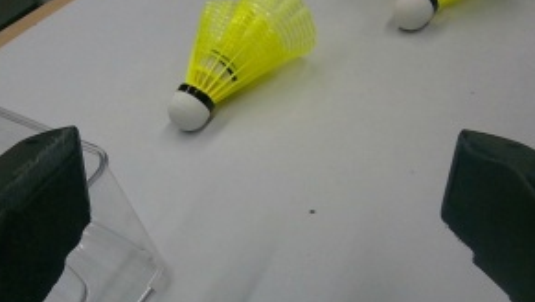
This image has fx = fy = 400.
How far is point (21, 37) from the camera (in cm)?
43.4
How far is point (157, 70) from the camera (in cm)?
32.6
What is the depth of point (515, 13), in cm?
28.5
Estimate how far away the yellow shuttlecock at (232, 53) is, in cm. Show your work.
True span ≈ 5.6 cm
Edge pixels: (202, 11), (251, 80)
Span in pixels = √((251 - 202)² + (80 - 11)²) = 85 px
Distance = focal length · true span / span in pixels = 400 · 5.6 / 85 = 26.4 cm
